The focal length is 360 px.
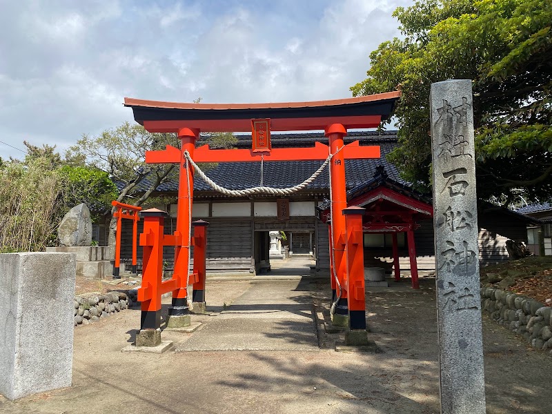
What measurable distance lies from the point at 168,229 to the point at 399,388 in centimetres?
1332

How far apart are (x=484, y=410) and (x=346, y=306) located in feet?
11.5

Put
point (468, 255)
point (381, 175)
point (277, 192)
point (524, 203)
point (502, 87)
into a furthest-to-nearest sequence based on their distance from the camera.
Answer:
point (524, 203), point (381, 175), point (502, 87), point (277, 192), point (468, 255)

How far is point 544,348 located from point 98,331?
6.83 meters

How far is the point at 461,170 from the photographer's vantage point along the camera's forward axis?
9.37 feet

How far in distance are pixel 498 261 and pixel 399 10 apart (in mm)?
10438

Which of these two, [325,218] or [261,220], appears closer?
[325,218]

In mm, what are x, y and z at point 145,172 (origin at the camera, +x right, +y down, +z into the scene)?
(-4581, -1221, 12484)

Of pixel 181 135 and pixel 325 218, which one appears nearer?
pixel 181 135

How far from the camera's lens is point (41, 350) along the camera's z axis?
3455 mm

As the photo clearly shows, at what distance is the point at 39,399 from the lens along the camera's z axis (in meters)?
3.37

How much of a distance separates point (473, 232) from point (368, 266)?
1026 centimetres

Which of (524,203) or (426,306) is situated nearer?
(426,306)

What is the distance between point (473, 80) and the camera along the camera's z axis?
24.8ft

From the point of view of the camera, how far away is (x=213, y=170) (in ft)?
56.3

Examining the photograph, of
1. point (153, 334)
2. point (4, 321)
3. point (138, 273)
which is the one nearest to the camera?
point (4, 321)

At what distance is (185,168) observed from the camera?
21.7ft

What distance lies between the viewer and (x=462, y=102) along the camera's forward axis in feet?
9.55

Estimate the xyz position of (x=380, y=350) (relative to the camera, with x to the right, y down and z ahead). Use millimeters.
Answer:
(1425, 1962, 4859)

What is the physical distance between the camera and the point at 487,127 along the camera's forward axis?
6672 millimetres

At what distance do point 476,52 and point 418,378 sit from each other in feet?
20.6

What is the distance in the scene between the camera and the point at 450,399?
2.66 meters

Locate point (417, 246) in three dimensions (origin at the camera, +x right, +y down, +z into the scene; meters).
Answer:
(5.73, 1.60, 14.39)
